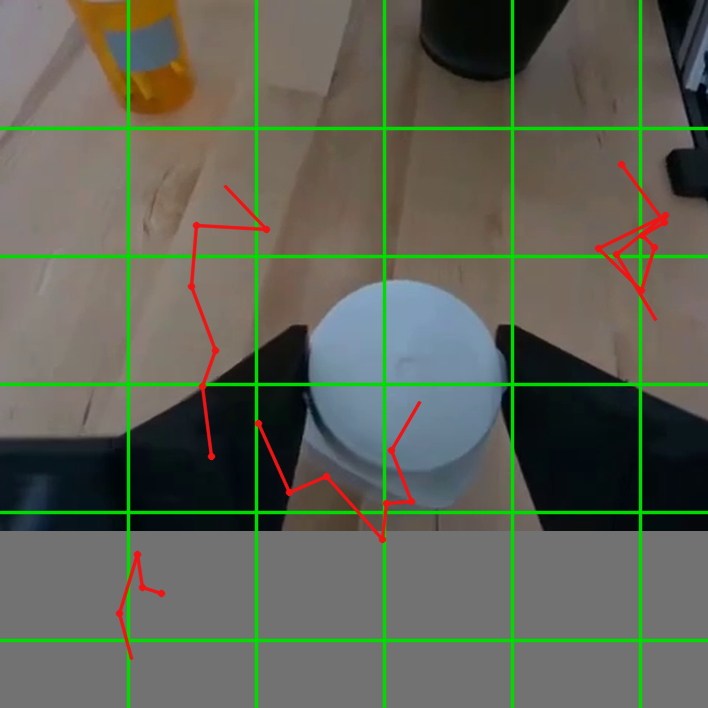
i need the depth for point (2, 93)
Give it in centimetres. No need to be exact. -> 23
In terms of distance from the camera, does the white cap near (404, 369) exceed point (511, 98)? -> no
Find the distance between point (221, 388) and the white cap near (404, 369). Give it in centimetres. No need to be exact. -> 3
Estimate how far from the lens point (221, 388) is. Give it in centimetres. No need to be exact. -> 7
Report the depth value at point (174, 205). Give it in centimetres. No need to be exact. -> 21
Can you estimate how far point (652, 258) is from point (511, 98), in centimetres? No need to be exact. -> 11
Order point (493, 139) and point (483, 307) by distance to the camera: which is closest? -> point (483, 307)
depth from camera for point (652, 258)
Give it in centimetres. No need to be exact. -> 21
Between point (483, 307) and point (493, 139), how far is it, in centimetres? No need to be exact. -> 10
